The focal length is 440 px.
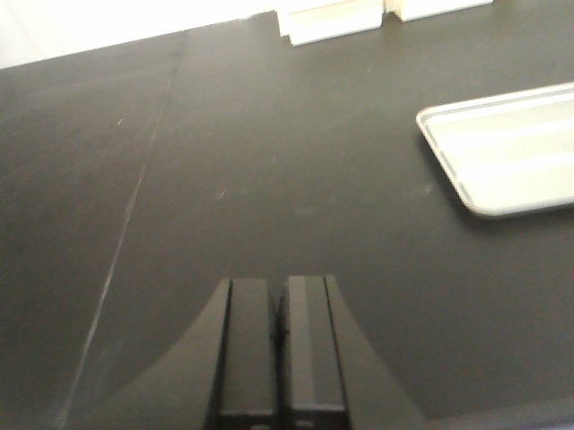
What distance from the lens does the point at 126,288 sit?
315 mm

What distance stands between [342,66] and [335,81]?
0.04 m

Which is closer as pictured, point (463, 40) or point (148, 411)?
point (148, 411)

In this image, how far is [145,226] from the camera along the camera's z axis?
1.207 ft

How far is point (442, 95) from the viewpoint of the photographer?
1.450 ft

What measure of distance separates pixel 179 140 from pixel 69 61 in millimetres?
447

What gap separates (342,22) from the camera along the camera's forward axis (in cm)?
61.8

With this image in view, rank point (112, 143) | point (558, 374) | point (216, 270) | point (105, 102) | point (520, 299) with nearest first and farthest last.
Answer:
point (558, 374), point (520, 299), point (216, 270), point (112, 143), point (105, 102)

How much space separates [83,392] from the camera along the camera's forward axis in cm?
25.6

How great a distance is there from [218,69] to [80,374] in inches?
18.23

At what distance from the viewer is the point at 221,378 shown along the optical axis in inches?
3.17

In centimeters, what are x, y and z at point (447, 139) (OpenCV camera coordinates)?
(14.4, -4.8, 37.7)

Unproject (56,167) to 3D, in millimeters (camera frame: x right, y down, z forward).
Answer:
(-240, -31, 482)

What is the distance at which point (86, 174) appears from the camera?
458mm

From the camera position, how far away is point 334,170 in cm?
37.8

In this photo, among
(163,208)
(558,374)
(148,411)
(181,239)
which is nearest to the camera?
(148,411)

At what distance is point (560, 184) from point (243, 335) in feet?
0.99

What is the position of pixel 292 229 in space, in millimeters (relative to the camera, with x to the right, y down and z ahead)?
(11, 26, 329)

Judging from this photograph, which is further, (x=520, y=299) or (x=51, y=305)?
(x=51, y=305)

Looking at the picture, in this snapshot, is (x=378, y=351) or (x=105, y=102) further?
(x=105, y=102)

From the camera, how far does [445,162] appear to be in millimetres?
347

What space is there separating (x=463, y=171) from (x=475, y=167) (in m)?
0.01

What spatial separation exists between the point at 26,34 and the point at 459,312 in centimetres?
86.1
